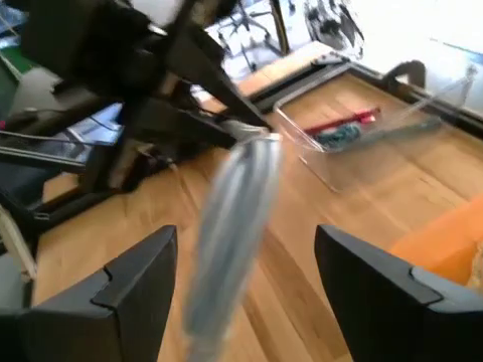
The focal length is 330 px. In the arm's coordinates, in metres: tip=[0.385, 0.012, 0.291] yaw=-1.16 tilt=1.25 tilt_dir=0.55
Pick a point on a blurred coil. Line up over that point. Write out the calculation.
Blurred coil: at (229, 236)
Going straight down, the gripper lands: below the image
Error right in the image ≈ -0.013 m
Error up in the image ≈ 0.015 m
Image right, in the arm's axes = (cos(yaw), sin(yaw)) = (cos(-1.16), sin(-1.16)) = (0.399, -0.917)
Image up, in the arm's axes = (-sin(yaw), cos(yaw)) = (0.917, 0.399)
Move = error right × image right + error up × image up = -0.013 × (0.399, -0.917) + 0.015 × (0.917, 0.399) = (0.009, 0.018) m
Goal = tip + move = (0.385, 0.012) + (0.009, 0.018) = (0.394, 0.030) m
Length of the move = √(0.009² + 0.018²) = 0.02012 m
Lined up before the move (within 0.02 m)? 0.02012 ≥ 0.02, so no
